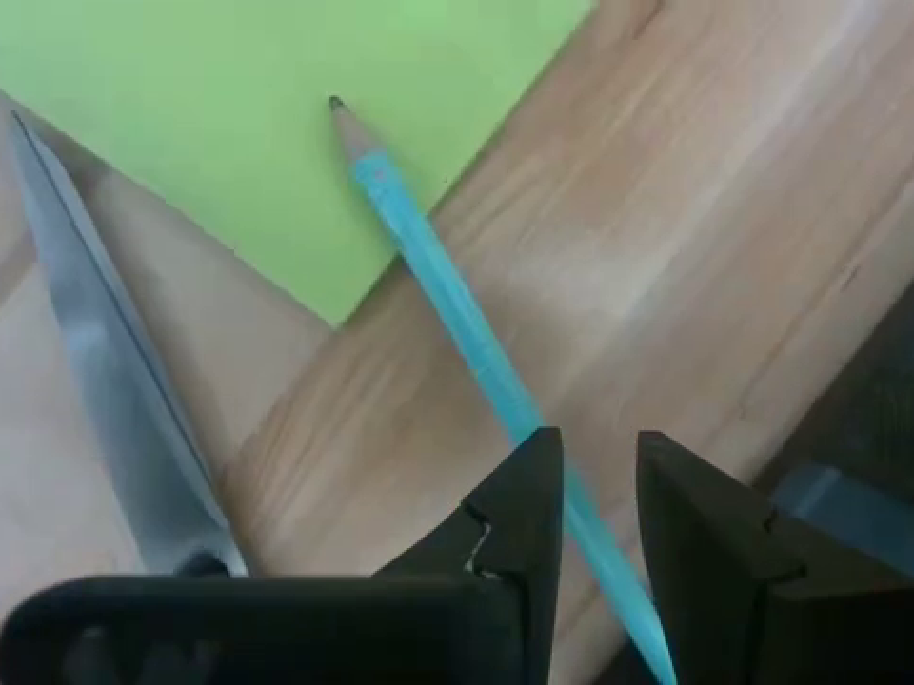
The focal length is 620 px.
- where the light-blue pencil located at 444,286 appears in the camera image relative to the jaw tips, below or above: above
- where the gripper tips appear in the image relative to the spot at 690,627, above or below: above
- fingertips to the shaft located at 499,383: 23 mm
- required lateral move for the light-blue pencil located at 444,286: left
